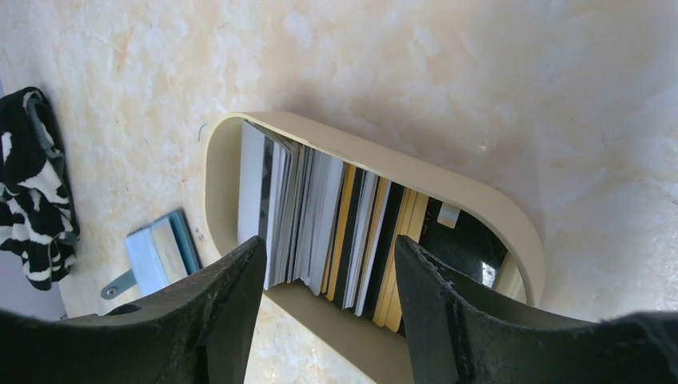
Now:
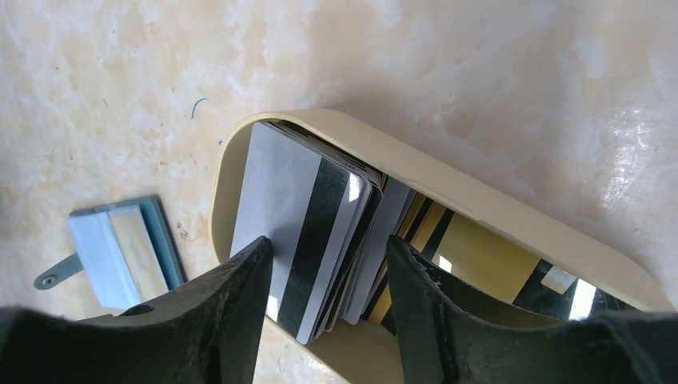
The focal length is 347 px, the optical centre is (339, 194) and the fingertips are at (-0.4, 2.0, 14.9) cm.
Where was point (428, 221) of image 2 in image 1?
[347, 182]
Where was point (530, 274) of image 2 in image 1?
[425, 214]
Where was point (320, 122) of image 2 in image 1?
[264, 117]
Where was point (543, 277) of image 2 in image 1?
[437, 216]
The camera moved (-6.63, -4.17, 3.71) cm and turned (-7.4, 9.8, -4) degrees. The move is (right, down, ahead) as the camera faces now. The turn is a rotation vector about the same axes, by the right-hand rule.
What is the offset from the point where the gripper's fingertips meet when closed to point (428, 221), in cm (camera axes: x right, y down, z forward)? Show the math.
In image 1: (347, 182)
Lens distortion: small
Without the rotation = (347, 182) rotated by (7.4, -9.8, 4) degrees = (289, 135)
Parallax in x = 289 - 428 = -139 px
Pixels from centre = 289 - 339 = -50 px
Depth = (focal length * move right - pixels from centre * move ahead) / parallax = (347 * (-6.63) - (-50) * 3.71) / (-139) = (-2300.61 - (-185.5)) / (-139) = -2115.11 / (-139) = 15.2 cm
Right of the camera = (x - centre x) * depth / focal length = (428 - 339) * 15.2 / 347 = 3.9 cm
Down from the camera = (y - centre y) * depth / focal length = (221 - 194) * 15.2 / 347 = 1.2 cm
From the fingertips = (right, down, depth) - fingertips = (3.9, 1.2, 15.2) - (-0.4, 2.0, 14.9) = (4.3, -0.8, 0.3) cm
Would closing now pinch that exact spot? maybe
